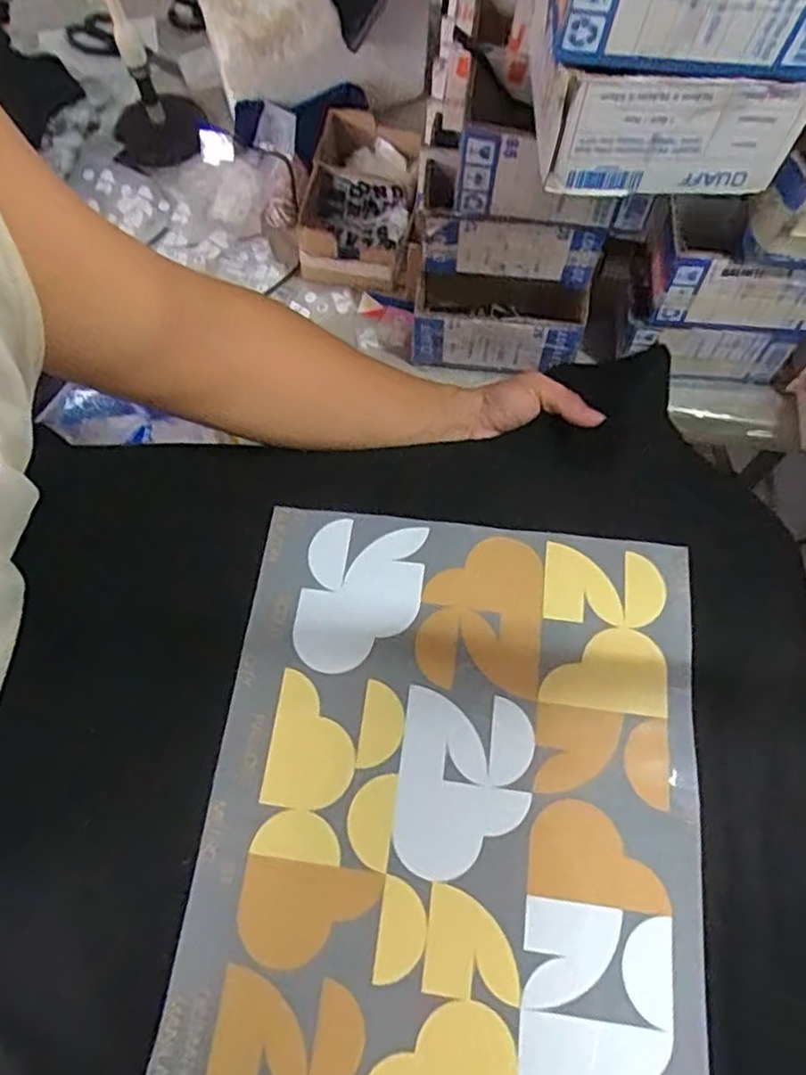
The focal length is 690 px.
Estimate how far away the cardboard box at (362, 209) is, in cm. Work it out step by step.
Edge pixels: (368, 111), (347, 287)
Physical size ≈ 19.0 cm
Size in the image = √((368 - 347)² + (287 - 111)²) = 177 px
Distance from the camera = focal length · physical size / size in the image = 690 · 19.0 / 177 = 74.1 cm
